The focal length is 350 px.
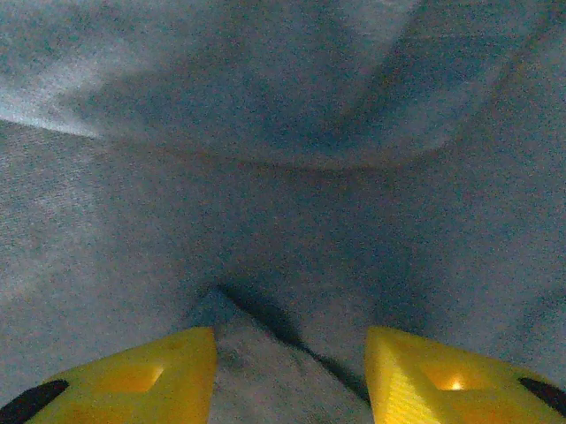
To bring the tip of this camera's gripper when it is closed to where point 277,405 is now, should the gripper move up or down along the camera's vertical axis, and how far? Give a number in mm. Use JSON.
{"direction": "down", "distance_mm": 28}

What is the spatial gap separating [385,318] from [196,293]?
0.057 meters

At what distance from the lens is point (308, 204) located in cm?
9.6

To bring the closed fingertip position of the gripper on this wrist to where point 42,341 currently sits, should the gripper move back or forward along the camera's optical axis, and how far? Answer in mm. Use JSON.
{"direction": "forward", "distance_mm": 19}

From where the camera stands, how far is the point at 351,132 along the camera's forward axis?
8.9 cm

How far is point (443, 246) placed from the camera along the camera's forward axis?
0.319 feet

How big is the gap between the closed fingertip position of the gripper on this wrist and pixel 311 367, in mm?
21

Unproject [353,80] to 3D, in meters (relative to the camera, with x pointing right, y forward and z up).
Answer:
(0.017, 0.087, 0.034)

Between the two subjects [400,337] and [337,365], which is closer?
[400,337]

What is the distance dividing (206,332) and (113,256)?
0.040 meters

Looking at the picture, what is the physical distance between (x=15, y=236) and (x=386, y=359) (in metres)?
0.110

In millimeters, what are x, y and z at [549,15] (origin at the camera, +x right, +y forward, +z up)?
(62, 81, 47)

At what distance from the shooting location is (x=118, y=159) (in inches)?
3.75

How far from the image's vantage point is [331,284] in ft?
0.334

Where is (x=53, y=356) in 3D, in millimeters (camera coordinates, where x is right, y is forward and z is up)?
(-76, 113, -47)

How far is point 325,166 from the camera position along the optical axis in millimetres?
93

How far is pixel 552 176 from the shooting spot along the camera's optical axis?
0.091 metres

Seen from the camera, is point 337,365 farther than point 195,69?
Yes

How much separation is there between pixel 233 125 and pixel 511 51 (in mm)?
71

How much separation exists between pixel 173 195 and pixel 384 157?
0.192 feet

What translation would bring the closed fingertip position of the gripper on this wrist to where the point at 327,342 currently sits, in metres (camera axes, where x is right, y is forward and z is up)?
(0.012, 0.014, -0.005)

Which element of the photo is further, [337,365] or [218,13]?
[337,365]

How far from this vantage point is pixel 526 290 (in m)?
0.099

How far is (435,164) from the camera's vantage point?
92mm

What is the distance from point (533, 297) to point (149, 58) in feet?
0.411
